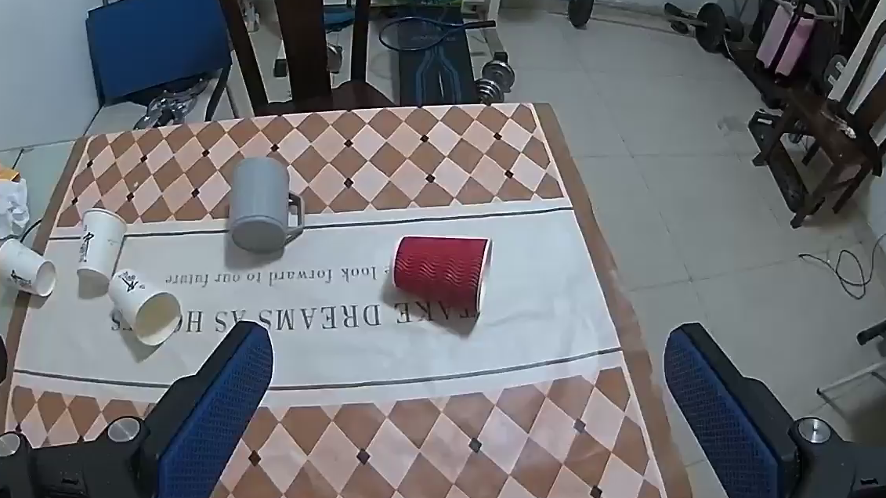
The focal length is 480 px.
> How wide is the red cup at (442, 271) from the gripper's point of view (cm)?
11.1
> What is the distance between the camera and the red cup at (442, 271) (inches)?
21.7
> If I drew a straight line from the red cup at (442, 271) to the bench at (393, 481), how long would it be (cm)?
24.8
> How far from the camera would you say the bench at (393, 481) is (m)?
0.442
